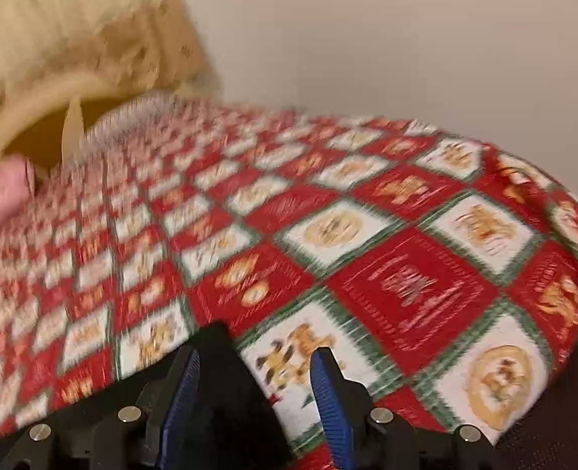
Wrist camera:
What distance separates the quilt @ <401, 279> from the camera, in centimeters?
22.4 cm

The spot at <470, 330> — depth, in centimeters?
17.4 cm

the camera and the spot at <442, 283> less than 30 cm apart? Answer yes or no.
Yes

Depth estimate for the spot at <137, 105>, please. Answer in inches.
54.8 in

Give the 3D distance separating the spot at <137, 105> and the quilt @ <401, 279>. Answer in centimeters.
162.1 cm

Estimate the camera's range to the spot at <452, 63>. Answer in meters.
0.818 m

